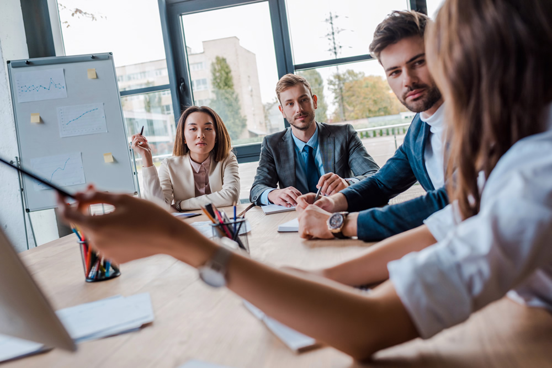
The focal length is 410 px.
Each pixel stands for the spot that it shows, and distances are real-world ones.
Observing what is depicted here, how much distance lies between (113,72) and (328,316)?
3.12 meters

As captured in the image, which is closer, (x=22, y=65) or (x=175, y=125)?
(x=22, y=65)

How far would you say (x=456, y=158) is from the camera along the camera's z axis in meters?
0.60

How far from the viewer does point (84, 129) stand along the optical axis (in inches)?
121

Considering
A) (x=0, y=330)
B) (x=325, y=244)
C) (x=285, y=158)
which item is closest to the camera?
(x=0, y=330)

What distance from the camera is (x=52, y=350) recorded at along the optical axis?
64 cm

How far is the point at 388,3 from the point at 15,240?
3.64 meters

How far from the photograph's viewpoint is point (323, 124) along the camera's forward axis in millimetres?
2826

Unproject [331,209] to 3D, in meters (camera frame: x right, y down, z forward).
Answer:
(0.21, 0.10, 1.55)

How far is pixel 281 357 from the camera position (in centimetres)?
54

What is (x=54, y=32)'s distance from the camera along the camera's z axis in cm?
374

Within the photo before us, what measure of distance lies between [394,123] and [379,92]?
30cm

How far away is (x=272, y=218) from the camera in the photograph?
1.73 metres

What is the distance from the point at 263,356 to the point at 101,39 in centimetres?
403

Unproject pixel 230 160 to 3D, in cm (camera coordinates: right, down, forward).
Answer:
(-32, -16, 286)

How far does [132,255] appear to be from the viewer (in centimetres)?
56

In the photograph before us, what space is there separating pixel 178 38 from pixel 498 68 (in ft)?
11.8

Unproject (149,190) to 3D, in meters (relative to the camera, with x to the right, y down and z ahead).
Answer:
(-0.79, 0.04, 2.54)

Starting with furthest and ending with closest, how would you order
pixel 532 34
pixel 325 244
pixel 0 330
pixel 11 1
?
pixel 11 1 > pixel 325 244 > pixel 0 330 > pixel 532 34

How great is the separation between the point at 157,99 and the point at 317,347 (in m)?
3.56

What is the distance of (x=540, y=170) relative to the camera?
1.47 feet

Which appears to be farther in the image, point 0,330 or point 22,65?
point 22,65

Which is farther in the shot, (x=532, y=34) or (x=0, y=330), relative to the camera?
(x=0, y=330)
